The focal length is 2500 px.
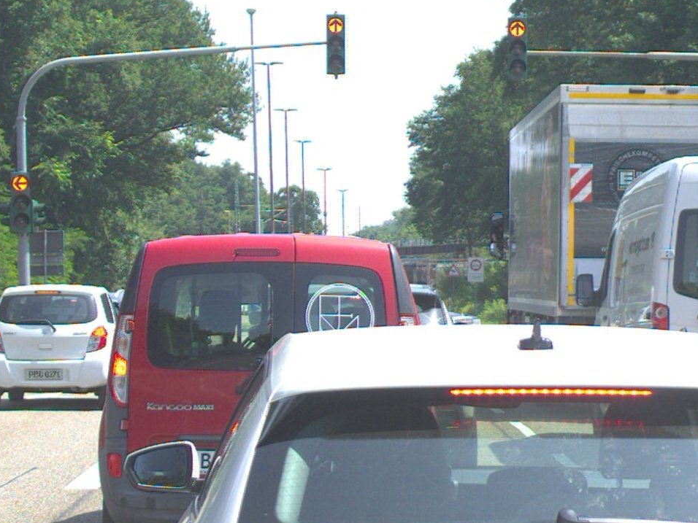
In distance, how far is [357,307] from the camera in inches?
499

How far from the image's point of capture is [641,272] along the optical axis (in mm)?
23915

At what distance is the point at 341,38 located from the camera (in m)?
47.6

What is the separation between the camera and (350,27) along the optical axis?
155 ft

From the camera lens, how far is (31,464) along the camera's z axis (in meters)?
20.9

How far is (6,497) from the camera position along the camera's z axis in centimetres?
1789

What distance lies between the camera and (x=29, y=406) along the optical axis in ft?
101

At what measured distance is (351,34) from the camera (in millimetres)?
47334
